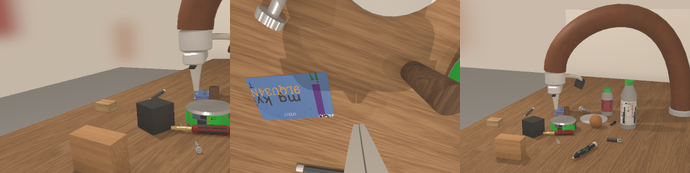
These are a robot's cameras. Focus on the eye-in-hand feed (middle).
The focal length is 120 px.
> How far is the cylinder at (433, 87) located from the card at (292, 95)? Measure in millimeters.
124 mm
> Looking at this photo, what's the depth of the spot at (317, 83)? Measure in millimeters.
126 mm
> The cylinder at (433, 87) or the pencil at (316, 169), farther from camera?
the pencil
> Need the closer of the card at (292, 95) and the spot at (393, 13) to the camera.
the spot at (393, 13)
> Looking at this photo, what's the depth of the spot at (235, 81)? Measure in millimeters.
130 mm
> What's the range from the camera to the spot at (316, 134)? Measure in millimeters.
157 mm
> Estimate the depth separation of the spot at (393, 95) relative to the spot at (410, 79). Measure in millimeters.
30 mm
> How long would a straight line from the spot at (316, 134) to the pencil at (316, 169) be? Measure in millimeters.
63 mm
